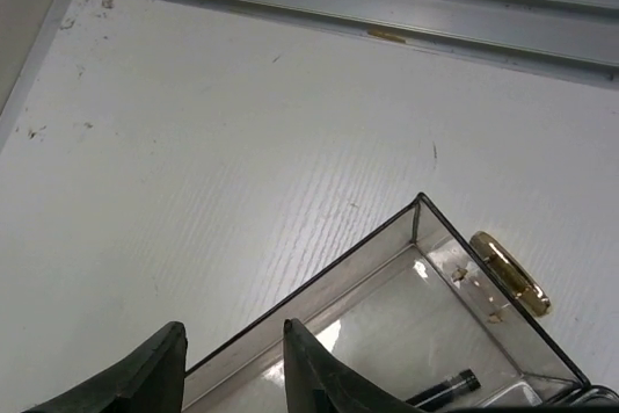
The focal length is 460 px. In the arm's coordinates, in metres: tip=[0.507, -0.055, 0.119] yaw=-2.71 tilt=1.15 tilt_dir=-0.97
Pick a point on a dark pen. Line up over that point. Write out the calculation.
Dark pen: pixel (445, 390)
Going straight down, the gripper lands at: (301, 349)
Offset right in the picture ≈ 0.066 m
Offset up in the picture ≈ -0.020 m
Picture right, in the arm's axes = (cos(yaw), sin(yaw)) = (cos(-2.71), sin(-2.71)) = (-0.908, -0.418)
Picture up, in the arm's axes = (-sin(yaw), cos(yaw)) = (0.418, -0.908)
Move = offset right × picture right + offset up × picture up = 0.066 × (-0.908, -0.418) + (-0.020) × (0.418, -0.908) = (-0.068, -0.009) m
Goal = tip + move = (0.507, -0.055) + (-0.068, -0.009) = (0.439, -0.064) m
Distance to move = √((-0.068)² + (-0.009)²) = 0.069 m
Lined up before moving (within 0.02 m)? 0.069 ≥ 0.02, so no
